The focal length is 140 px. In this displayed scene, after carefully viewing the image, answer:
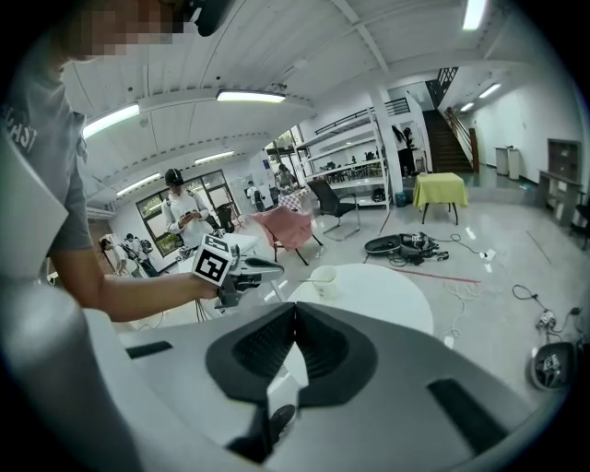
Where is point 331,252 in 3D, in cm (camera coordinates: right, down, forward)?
(49.6, 25.9, 188.6)

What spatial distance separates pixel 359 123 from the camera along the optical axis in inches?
88.06

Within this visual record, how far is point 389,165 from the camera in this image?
2336 mm

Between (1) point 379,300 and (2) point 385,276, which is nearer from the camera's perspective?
(1) point 379,300

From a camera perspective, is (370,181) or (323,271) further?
(370,181)

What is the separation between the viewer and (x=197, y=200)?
54.05 inches

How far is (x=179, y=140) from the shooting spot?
216.3cm

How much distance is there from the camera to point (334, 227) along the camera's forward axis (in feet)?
8.33

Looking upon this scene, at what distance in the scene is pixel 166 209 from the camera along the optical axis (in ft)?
3.64

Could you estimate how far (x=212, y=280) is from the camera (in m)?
0.24

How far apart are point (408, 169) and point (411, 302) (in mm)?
5110

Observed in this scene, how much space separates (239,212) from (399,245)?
16.961 ft

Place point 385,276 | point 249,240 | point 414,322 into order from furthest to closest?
1. point 249,240
2. point 385,276
3. point 414,322

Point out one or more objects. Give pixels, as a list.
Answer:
- cup (325,280)

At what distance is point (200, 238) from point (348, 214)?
2.74 meters

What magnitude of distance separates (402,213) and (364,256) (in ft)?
4.62

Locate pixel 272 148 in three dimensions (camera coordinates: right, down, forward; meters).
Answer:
(-0.960, -3.516, 5.242)

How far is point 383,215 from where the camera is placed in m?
2.35
